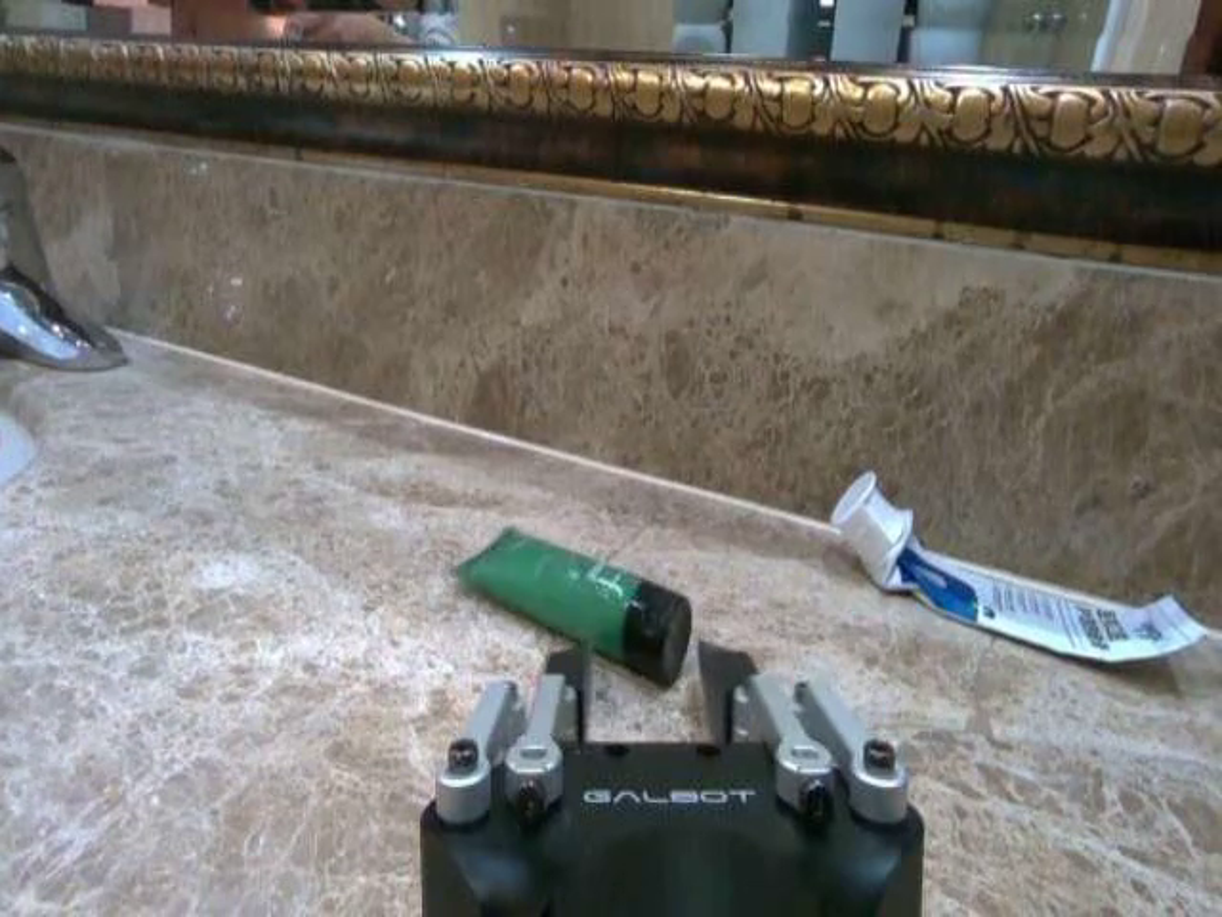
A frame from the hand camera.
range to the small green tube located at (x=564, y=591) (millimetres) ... 241
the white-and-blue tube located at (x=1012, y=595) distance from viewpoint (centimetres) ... 30.3
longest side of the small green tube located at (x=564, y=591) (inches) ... 3.7
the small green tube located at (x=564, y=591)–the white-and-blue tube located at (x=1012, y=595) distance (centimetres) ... 22.4
